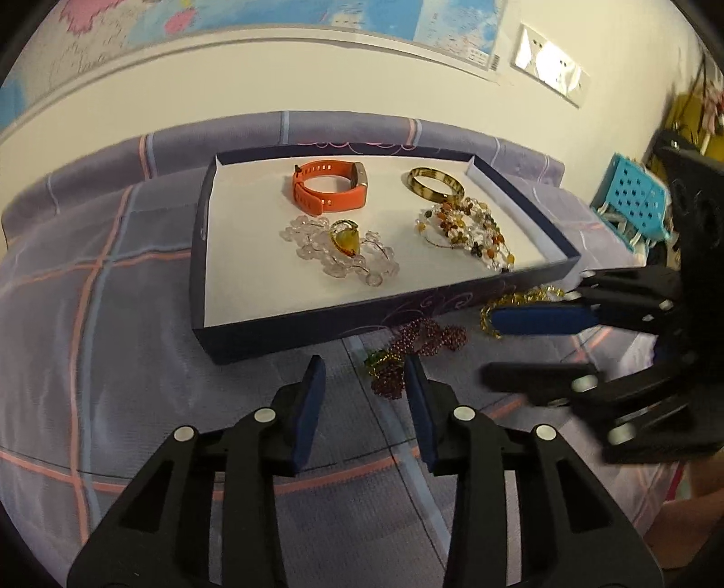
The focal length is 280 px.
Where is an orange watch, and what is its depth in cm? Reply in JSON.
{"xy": [315, 203], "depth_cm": 19.5}
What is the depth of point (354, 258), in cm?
17.6
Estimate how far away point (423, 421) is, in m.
0.08
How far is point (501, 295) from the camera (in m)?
0.18
